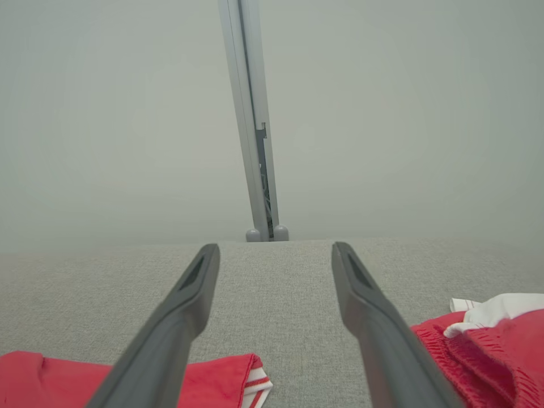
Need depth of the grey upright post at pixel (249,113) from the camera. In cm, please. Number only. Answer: 62.3
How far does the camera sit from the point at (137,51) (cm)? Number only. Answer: 59.2
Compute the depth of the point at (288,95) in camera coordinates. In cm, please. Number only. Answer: 60.2
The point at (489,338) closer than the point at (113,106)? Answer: Yes.
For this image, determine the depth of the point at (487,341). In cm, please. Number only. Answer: 17.0
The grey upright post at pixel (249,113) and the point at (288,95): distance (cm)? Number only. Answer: 9.2
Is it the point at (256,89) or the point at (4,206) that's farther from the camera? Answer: point at (4,206)
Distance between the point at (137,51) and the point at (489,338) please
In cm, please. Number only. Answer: 71.7
